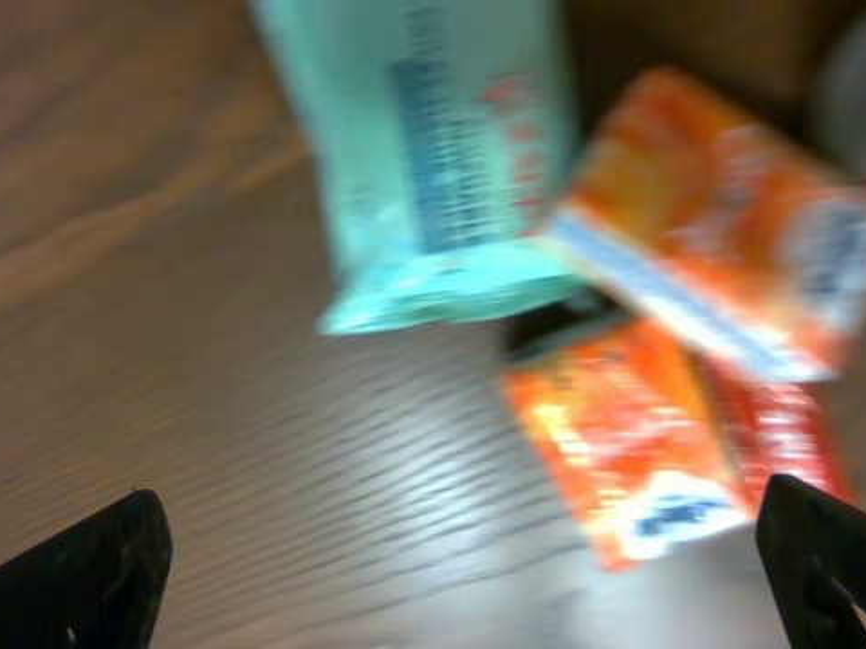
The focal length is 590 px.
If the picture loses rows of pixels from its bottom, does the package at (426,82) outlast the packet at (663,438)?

yes

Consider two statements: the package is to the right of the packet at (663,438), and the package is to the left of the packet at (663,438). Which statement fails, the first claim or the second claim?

the first claim

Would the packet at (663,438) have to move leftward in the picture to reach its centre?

yes

